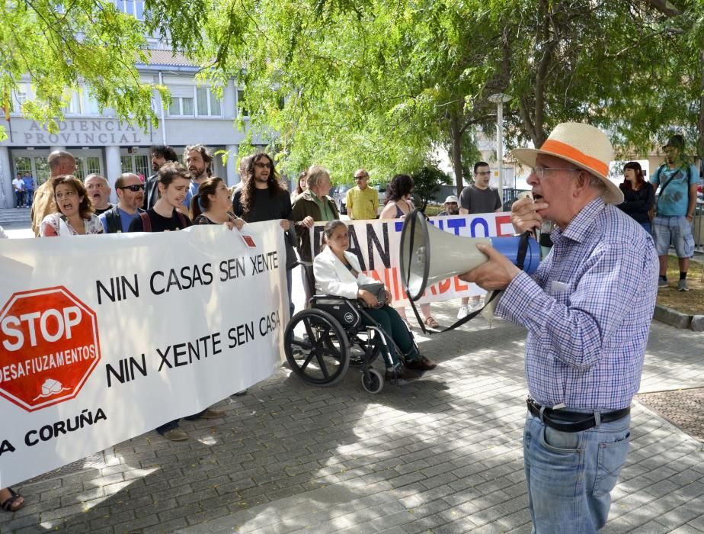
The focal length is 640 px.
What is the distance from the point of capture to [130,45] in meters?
8.36

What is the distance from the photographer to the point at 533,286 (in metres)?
1.88

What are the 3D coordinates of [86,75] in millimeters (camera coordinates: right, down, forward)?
(-3376, -2437, 8164)

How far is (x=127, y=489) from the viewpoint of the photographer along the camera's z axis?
401cm

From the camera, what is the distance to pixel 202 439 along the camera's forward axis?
4809 millimetres

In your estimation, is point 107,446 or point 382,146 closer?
point 107,446

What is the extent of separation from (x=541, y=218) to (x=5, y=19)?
28.3 feet

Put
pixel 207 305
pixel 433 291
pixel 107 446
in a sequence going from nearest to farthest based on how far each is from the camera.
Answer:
1. pixel 107 446
2. pixel 207 305
3. pixel 433 291

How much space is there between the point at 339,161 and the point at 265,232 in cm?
1053

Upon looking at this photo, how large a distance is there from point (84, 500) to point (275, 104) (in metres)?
8.42

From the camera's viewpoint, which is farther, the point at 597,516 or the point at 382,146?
the point at 382,146

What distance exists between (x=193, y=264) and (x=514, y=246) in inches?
114

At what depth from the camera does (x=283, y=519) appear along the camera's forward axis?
3.62 metres

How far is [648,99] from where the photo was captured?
1127cm

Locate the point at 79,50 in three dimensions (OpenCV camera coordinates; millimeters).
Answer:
(-3470, -2752, 8180)

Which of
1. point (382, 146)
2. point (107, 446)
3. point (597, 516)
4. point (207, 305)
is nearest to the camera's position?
point (597, 516)

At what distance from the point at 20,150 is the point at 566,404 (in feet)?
131

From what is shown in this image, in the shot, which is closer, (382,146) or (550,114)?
(550,114)

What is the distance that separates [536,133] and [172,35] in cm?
678

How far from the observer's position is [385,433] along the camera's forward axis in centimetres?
479

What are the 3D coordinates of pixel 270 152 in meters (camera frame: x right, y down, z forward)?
(-2.05, -2.85, 16.06)

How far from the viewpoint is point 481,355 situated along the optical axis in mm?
6758

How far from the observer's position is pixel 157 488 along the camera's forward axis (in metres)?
4.02
